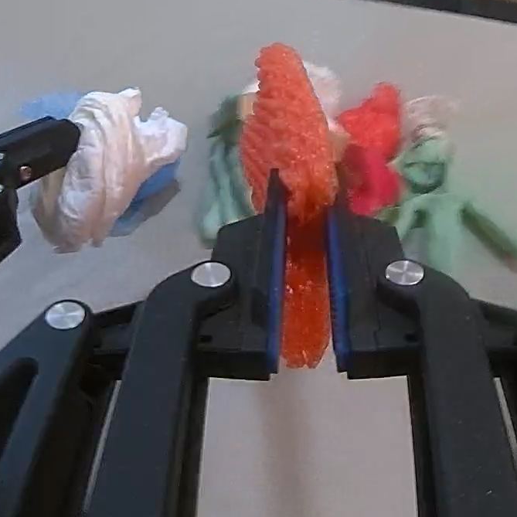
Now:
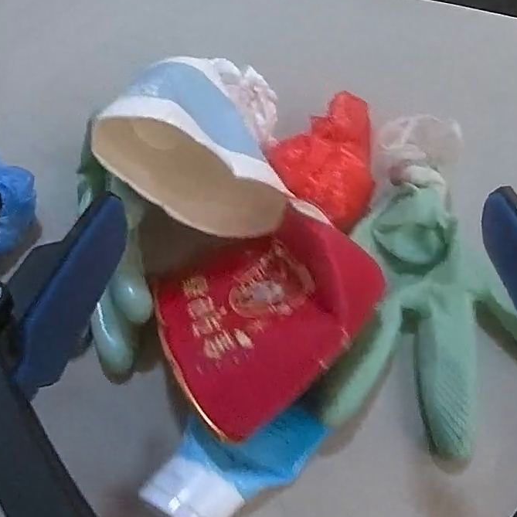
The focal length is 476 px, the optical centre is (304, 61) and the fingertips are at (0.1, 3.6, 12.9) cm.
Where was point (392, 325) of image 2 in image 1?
[407, 218]
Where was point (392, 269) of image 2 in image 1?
[409, 189]
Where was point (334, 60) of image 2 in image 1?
[380, 61]
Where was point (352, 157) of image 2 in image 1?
[388, 122]
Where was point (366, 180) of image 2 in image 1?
[397, 136]
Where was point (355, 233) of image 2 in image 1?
[387, 166]
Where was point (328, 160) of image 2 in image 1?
[372, 123]
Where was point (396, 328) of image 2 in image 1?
[410, 220]
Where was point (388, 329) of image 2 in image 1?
[404, 220]
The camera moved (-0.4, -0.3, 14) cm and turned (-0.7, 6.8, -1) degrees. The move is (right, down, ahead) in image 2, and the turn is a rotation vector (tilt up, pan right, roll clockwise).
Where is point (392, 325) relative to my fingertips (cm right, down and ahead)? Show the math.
Match in image 1: (407, 218)
Lens distortion: too large to triangulate
Depth by eye ≈ 16.3 cm
Right of the camera ≈ 3.4 cm
Down from the camera ≈ 10.3 cm
Offset = (right, down, depth) − fingertips = (3.4, 10.3, 16.3) − (0.1, 3.6, 12.9) = (3.3, 6.7, 3.4) cm
Between the fingers? no
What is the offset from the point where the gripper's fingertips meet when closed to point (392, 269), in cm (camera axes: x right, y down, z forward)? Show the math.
Match in image 1: (409, 189)
Lens distortion: too large to triangulate
Depth by eye ≈ 19.3 cm
Right of the camera ≈ 3.9 cm
Down from the camera ≈ 9.2 cm
Offset = (right, down, depth) − fingertips = (3.9, 9.2, 19.3) − (0.1, 3.6, 12.9) = (3.8, 5.6, 6.4) cm
Between the fingers? no
